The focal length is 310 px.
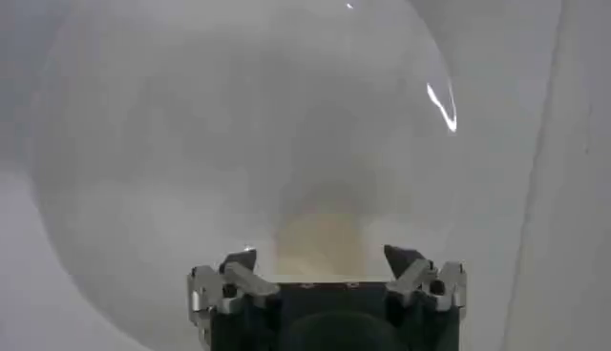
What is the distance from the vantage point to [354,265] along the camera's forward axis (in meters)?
0.270

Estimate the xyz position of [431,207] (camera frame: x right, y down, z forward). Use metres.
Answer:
(0.119, 0.026, 0.297)

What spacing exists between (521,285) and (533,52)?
0.254m

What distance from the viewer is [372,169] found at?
0.268 metres

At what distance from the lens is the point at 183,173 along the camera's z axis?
0.708 feet

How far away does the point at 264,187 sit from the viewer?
237 mm

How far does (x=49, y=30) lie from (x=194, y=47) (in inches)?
3.24

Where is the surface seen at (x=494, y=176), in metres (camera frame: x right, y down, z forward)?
(0.193, -0.003, 0.320)

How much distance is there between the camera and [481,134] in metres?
0.307

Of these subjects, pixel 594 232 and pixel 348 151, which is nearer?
pixel 348 151

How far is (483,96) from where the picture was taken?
0.302 metres

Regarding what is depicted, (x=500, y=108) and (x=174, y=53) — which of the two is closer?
(x=174, y=53)

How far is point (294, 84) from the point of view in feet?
0.773

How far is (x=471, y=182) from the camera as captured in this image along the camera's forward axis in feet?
1.018

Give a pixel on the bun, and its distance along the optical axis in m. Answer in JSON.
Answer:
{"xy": [320, 240], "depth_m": 0.256}

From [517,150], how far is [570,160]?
0.052 metres

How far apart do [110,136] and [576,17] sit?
453mm

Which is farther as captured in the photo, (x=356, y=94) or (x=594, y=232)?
(x=594, y=232)
